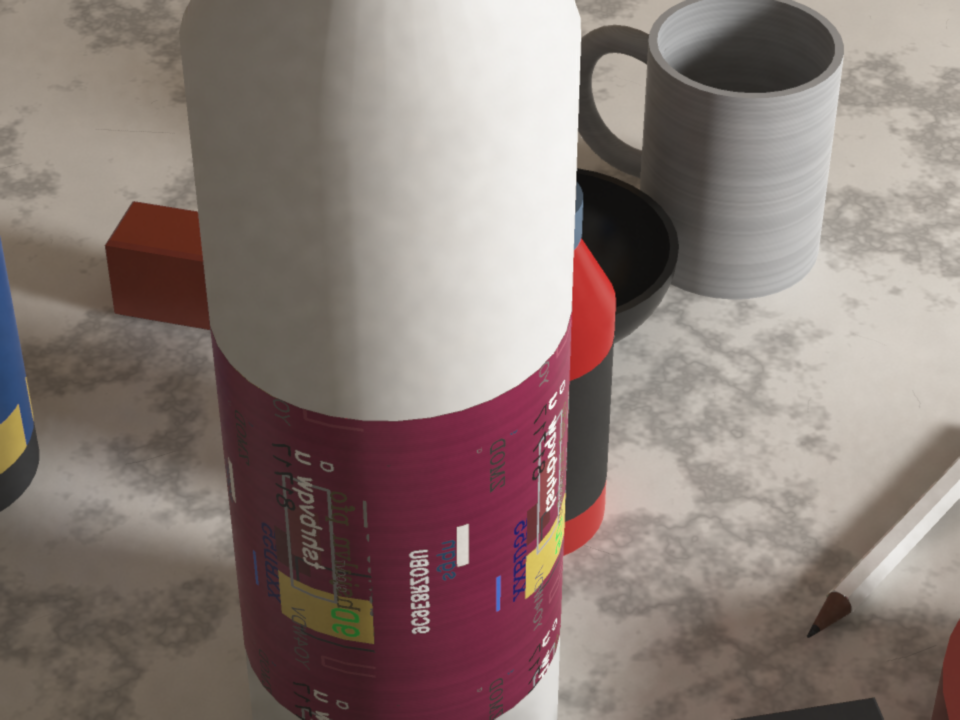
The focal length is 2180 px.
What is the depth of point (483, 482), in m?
0.52
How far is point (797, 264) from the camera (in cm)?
77.2
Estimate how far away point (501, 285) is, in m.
0.48
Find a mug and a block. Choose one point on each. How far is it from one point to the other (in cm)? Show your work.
Mug: at (728, 143), depth ≈ 72.9 cm
Block: at (158, 266), depth ≈ 74.4 cm
Difference in the image plane ≈ 19.7 cm
Depth difference = 74.4 - 72.9 = 1.5 cm
Distance = √(difference in the image plane² + depth difference²) = √(19.7² + 1.5²) = 19.8 cm
